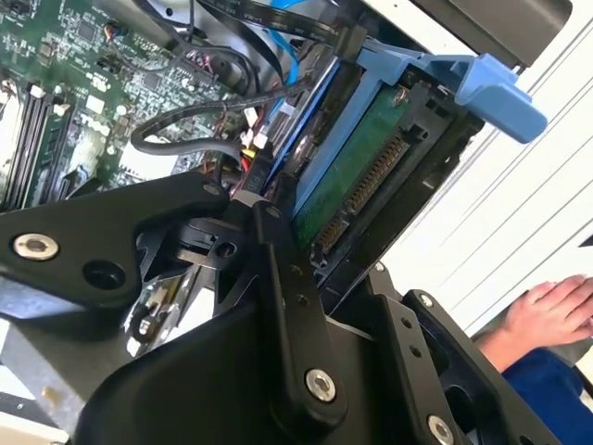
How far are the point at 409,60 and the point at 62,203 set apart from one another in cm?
9.5

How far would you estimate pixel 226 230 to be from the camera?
0.111 metres

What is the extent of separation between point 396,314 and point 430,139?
4.7cm

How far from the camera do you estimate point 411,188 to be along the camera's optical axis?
10.0 cm

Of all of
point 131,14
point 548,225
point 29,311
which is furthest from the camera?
point 548,225

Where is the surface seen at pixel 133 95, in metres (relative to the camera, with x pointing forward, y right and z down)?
(0.318, -0.141, -0.109)

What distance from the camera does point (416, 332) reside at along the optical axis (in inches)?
3.69

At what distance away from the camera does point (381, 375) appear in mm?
84

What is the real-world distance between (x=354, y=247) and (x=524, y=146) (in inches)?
12.80

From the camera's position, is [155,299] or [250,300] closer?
[250,300]

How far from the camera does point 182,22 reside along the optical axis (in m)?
0.297

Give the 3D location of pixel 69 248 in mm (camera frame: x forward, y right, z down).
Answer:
(68, -42, 5)

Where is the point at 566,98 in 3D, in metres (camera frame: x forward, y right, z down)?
(0.329, 0.246, -0.111)

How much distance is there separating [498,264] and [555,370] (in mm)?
508

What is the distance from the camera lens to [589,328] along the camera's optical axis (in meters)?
0.557

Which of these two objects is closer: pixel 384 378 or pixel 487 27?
pixel 384 378

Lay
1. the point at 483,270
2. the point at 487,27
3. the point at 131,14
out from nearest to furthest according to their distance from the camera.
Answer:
the point at 487,27
the point at 131,14
the point at 483,270

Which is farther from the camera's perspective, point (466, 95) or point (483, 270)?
point (483, 270)

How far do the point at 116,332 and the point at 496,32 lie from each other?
18.1 centimetres

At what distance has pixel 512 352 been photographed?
1.905 ft

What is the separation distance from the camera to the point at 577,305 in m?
0.558

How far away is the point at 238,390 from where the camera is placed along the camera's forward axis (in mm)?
65
